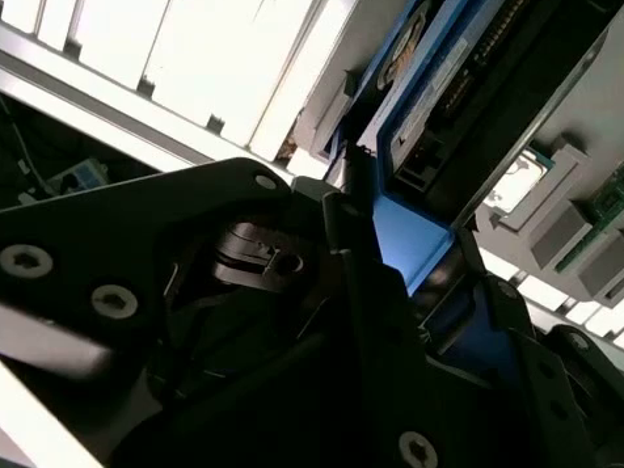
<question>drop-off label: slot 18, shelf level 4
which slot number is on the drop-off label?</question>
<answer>slot 18</answer>
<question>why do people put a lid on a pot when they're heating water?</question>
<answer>it keeps the heat in so the water boils faster.</answer>
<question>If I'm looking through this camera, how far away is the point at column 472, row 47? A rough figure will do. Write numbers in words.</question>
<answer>twelve centimetres</answer>
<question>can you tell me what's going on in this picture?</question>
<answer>a black mechanical gripper with silver screws is up close in front of a blue holder with dark hardware in it, with pale slats and some circuit boards around it.</answer>
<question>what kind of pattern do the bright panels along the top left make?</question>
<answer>pale slats with dark gaps</answer>
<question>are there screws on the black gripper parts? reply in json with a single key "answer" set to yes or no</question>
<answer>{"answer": "yes"}</answer>
